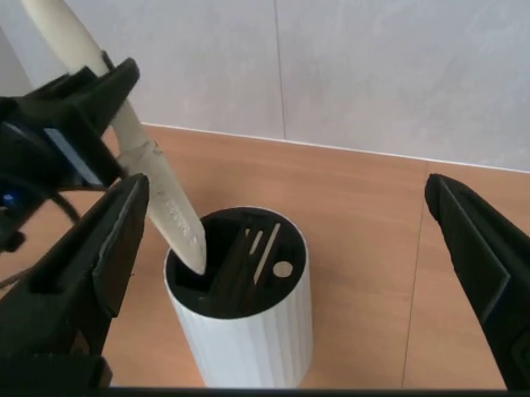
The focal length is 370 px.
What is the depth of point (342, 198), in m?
0.715
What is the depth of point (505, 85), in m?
0.650
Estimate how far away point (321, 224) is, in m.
0.669
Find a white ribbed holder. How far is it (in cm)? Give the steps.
Location: (253, 350)
Endpoints: (189, 343), (310, 295)
Size in the image = sqrt((310 - 189)**2 + (343 - 295)**2) = 130 px
Actual size ~ 13.2 cm
Depth = focal length * actual size / size in the image = 370 * 13.2 / 130 = 37.6 cm
